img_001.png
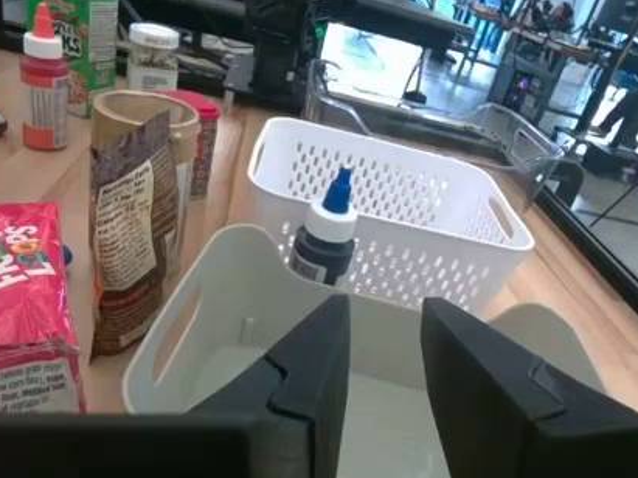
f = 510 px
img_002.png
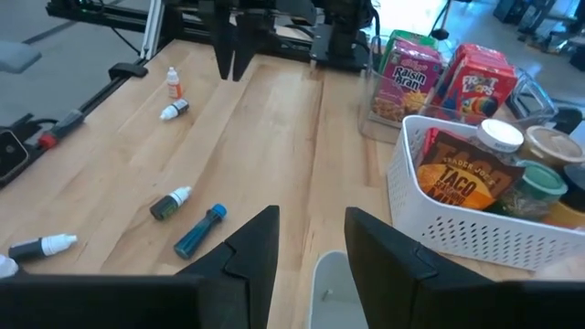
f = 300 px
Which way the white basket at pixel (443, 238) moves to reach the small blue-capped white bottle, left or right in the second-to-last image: left.
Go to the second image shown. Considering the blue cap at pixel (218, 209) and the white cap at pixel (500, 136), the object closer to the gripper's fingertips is the blue cap.
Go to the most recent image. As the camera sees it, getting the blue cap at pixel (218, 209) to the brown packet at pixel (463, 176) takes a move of 251 mm to the right, 36 mm up and 22 mm back.
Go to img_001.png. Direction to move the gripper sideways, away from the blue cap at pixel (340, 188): right.
